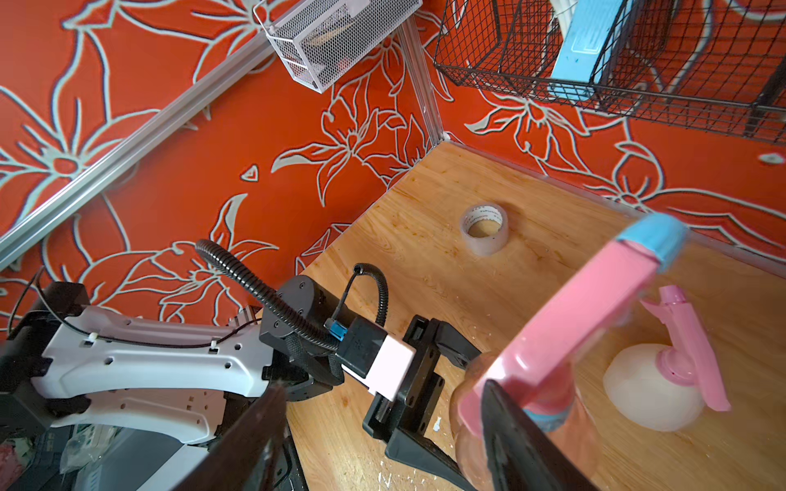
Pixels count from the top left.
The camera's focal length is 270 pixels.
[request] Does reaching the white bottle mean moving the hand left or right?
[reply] right
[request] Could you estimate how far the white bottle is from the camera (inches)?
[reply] approx. 11 inches
